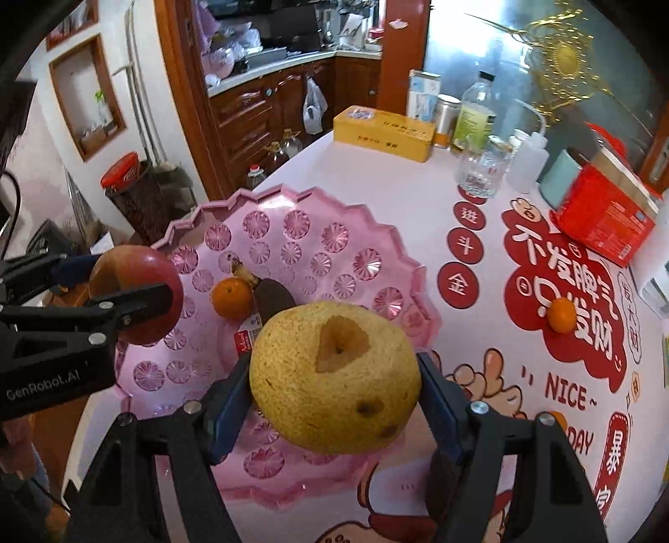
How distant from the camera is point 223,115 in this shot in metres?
0.89

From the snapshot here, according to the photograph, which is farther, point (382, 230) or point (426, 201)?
point (426, 201)

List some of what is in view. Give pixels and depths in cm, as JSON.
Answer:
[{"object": "large round speckled yellow pear", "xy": [335, 376], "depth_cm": 8.0}, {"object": "small round orange tangerine", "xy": [231, 299], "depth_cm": 21.2}, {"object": "dark brown overripe banana", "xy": [274, 299], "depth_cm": 21.9}]

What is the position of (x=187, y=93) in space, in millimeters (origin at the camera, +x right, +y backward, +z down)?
(-535, -609, -705)

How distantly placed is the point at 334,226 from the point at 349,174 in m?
0.18

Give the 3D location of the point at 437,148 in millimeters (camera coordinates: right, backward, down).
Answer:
(210, -437, -285)

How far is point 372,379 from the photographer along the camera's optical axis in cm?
8.0

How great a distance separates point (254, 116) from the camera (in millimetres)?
1060

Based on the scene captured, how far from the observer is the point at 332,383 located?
3.09 inches

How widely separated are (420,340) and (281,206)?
183 mm

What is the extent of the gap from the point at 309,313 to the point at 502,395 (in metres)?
0.23

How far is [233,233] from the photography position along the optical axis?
248 millimetres

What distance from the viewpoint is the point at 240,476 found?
4.80 inches

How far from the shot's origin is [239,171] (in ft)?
3.80

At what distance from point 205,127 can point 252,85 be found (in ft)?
1.34

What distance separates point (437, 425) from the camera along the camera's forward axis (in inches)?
3.05

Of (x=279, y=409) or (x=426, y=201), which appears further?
(x=426, y=201)

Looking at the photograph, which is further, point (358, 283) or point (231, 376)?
point (358, 283)
